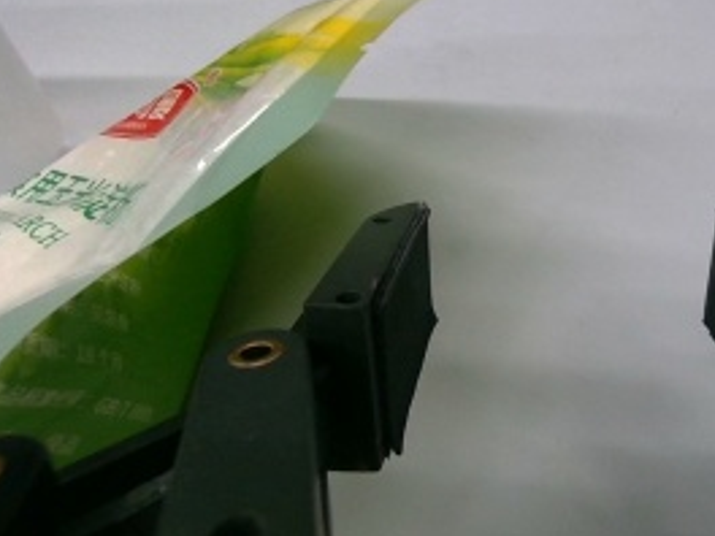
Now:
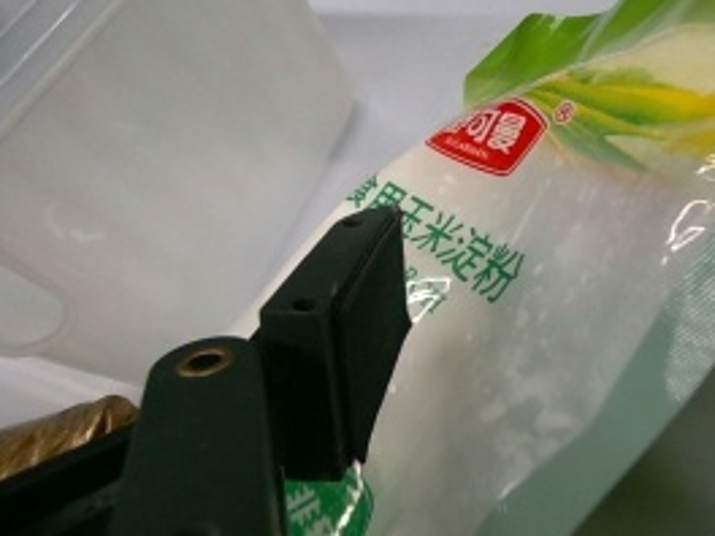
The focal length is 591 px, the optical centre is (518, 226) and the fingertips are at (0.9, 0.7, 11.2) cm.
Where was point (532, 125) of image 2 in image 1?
[186, 93]
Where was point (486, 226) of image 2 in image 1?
[129, 176]
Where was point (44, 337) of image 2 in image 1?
out of view
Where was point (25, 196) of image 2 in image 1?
out of view
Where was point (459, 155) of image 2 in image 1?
[124, 133]
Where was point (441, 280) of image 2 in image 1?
[70, 224]
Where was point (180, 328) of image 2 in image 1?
out of view
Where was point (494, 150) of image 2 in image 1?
[153, 120]
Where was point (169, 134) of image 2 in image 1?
out of view
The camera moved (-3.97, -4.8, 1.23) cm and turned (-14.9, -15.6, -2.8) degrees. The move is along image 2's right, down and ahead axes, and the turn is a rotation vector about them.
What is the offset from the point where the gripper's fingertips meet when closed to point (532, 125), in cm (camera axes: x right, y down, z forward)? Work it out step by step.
Match in image 1: (186, 93)
Lens distortion: small
Corrected for the turn = (186, 93) rotated by (14.9, 15.6, 2.8) degrees = (364, -71)
Shift in y = -71 - 125 = -196 px
Pixels from centre = -71 - 226 = -297 px
Depth = (focal length * move down - pixels from centre * move ahead) / shift = (591 * (-4.8) - (-297) * 1.23) / (-196) = (-2836.8 - (-365.31)) / (-196) = -2471.49 / (-196) = 12.6 cm
Right of the camera = (x - centre x) * depth / focal length = (532 - 518) * 12.6 / 591 = 0.3 cm
Down from the camera = (y - centre y) * depth / focal length = (125 - 226) * 12.6 / 591 = -2.2 cm
Offset = (right, down, depth) - fingertips = (0.3, -2.2, 12.6) - (0.9, 0.7, 11.2) = (-0.6, -2.9, 1.4) cm
Between the fingers? no
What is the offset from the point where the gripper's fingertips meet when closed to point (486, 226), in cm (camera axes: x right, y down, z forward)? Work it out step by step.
Match in image 1: (129, 176)
Lens distortion: small
Corrected for the turn = (129, 176) rotated by (14.9, 15.6, 2.8) degrees = (321, 16)
Shift in y = 16 - 226 = -210 px
Pixels from centre = 16 - 226 = -210 px
Depth = (focal length * move down - pixels from centre * move ahead) / shift = (591 * (-4.8) - (-210) * 1.23) / (-210) = (-2836.8 - (-258.3)) / (-210) = -2578.5 / (-210) = 12.3 cm
Right of the camera = (x - centre x) * depth / focal length = (486 - 518) * 12.3 / 591 = -0.7 cm
Down from the camera = (y - centre y) * depth / focal length = (226 - 226) * 12.3 / 591 = 0.0 cm
Offset = (right, down, depth) - fingertips = (-0.7, 0.0, 12.3) - (0.9, 0.7, 11.2) = (-1.6, -0.7, 1.1) cm
Between the fingers? maybe
